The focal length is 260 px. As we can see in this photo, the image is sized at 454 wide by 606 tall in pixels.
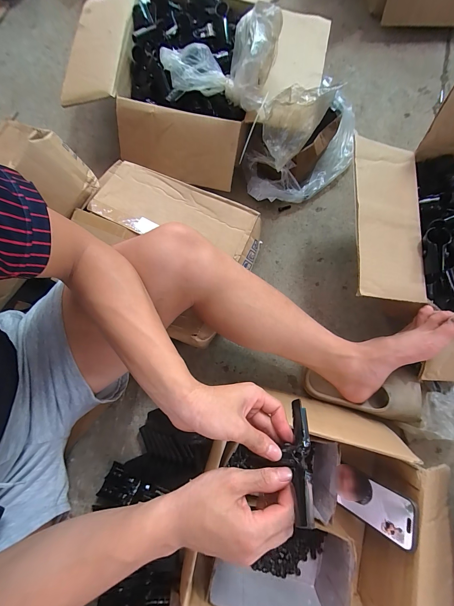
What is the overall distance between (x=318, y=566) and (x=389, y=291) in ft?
1.714

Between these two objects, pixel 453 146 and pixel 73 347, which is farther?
pixel 453 146

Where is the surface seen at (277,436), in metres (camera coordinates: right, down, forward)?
(0.062, 0.164, 0.313)

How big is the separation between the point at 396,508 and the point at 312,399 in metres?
0.199

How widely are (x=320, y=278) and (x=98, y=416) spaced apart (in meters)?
0.574

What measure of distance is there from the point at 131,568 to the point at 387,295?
49.2 centimetres

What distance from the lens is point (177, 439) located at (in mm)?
505

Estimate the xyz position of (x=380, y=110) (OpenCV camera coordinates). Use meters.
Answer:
(0.396, -0.494, 0.669)

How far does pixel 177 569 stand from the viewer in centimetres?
46.8

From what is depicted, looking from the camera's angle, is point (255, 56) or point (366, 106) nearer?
point (255, 56)

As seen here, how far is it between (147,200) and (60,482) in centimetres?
52.2

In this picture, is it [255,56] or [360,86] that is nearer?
[255,56]

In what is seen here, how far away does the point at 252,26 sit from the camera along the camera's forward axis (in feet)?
1.576

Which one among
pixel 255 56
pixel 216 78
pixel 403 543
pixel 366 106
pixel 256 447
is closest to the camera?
pixel 256 447

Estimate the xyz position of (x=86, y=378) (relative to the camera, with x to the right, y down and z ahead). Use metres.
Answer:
(-0.228, 0.124, 0.422)

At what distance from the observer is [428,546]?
37.8 cm

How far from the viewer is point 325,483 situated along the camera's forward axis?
450mm

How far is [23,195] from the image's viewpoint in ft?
0.808

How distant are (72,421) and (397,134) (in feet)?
3.250

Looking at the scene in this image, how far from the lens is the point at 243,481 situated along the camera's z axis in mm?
271

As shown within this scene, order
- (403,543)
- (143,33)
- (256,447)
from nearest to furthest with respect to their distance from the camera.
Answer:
(256,447)
(403,543)
(143,33)

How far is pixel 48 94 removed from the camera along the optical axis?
738 millimetres

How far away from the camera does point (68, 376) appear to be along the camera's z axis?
409mm
